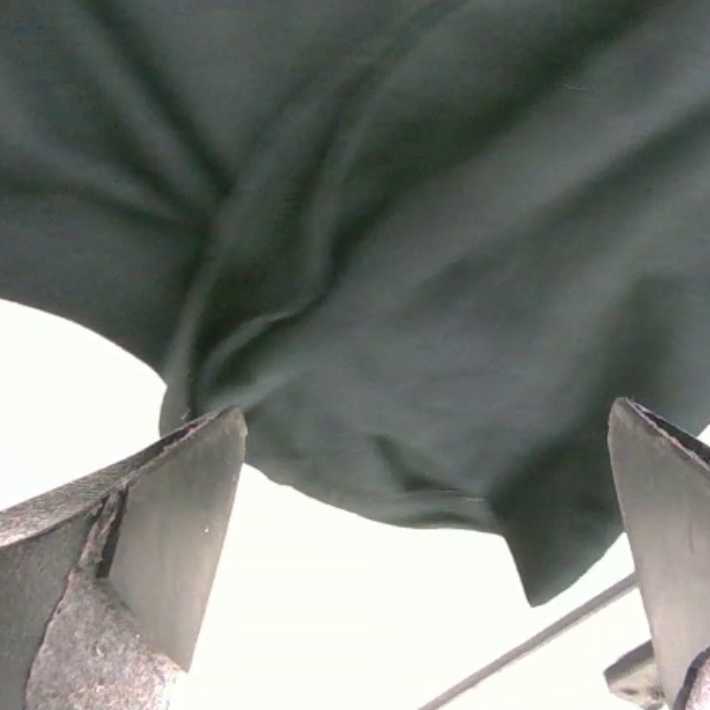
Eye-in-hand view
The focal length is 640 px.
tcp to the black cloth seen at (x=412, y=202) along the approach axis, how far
That'd be 45 mm.
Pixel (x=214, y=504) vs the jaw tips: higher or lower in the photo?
In the photo, pixel (x=214, y=504) appears lower than the jaw tips.
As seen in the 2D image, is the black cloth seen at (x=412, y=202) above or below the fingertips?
In the 2D image, the black cloth seen at (x=412, y=202) is above the fingertips.
